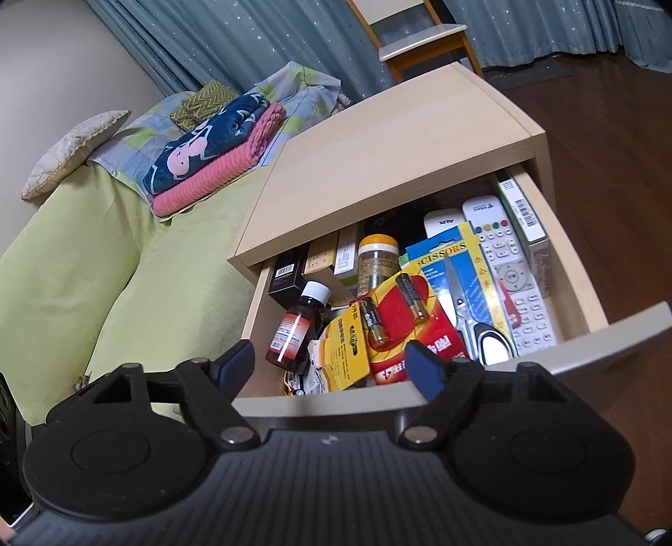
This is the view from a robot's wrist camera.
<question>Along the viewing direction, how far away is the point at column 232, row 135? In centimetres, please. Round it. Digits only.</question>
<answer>83</answer>
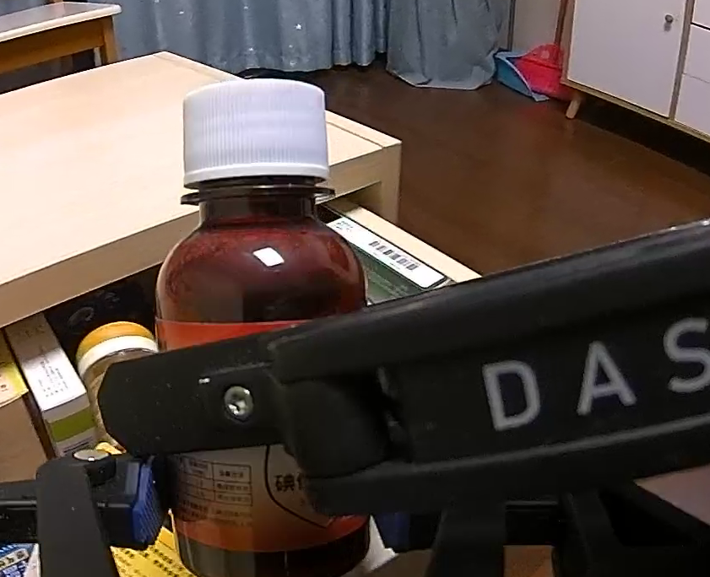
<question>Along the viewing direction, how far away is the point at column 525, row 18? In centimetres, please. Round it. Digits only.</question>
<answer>200</answer>
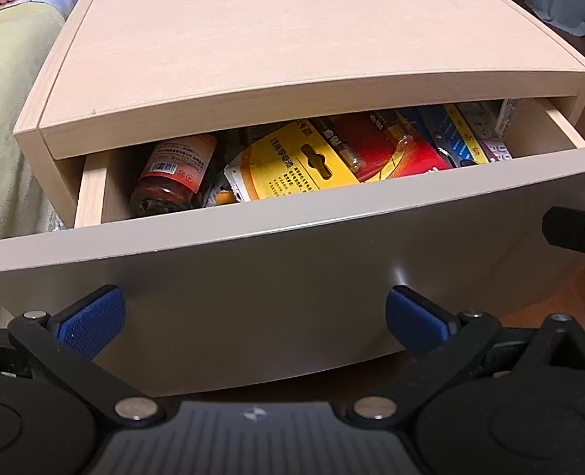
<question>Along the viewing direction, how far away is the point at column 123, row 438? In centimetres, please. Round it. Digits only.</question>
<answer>5</answer>
